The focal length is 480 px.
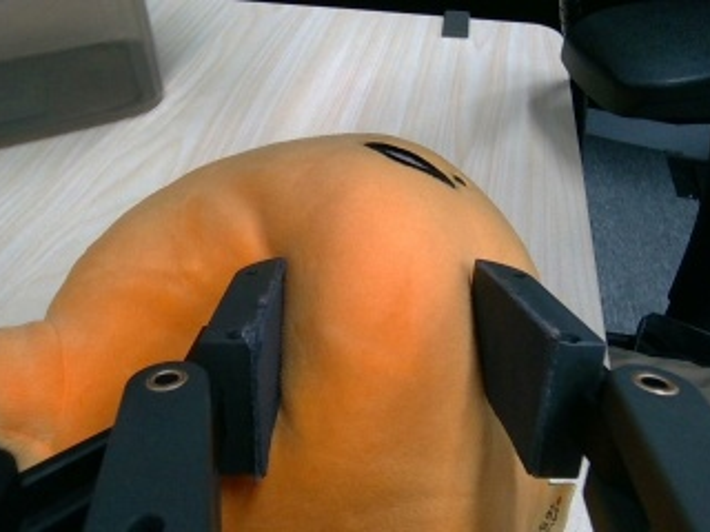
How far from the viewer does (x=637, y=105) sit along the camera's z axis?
0.794 feet

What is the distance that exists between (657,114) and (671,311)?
22.9 centimetres

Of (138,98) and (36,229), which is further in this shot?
(138,98)

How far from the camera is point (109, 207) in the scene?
25.2 cm

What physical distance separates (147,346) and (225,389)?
44 mm

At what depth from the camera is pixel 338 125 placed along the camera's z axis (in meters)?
0.302

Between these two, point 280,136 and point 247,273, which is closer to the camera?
point 247,273

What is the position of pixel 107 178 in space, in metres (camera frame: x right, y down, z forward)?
(-0.140, -0.050, 0.267)

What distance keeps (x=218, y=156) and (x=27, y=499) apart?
24.5cm

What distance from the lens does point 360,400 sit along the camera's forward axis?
87 millimetres

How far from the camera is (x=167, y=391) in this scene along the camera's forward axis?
6.4cm

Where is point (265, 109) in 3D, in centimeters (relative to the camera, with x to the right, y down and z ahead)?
(-5.9, -10.3, 31.4)

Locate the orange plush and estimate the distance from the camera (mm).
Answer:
[311, 289], 94 mm

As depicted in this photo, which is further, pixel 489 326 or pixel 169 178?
pixel 169 178

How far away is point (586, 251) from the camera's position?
0.233 m

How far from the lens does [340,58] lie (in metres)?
0.360

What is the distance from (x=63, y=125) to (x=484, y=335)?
302mm

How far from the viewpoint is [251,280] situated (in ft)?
0.299
